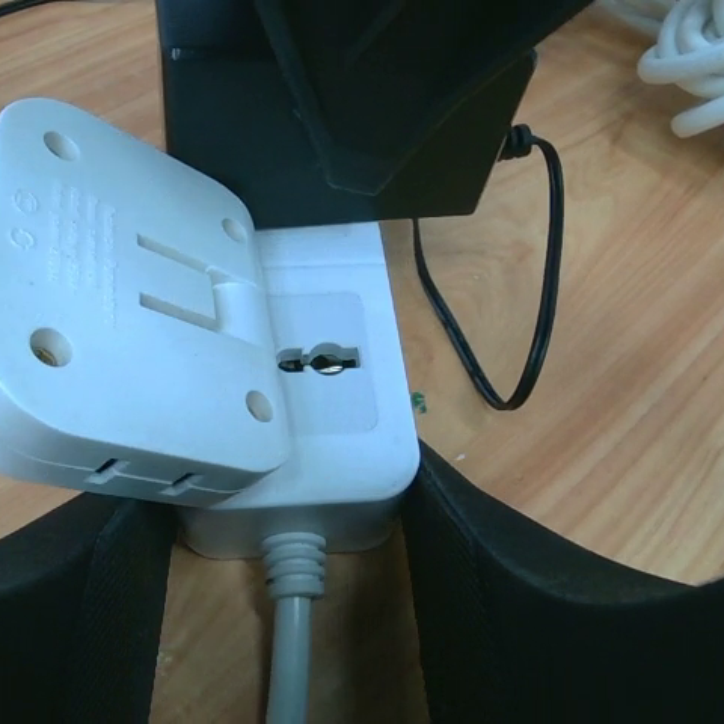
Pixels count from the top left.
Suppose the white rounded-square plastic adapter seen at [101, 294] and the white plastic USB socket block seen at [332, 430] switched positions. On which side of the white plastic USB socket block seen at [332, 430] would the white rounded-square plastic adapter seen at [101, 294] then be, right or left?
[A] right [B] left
A
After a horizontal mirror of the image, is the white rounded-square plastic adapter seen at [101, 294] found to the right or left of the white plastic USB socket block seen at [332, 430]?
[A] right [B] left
A
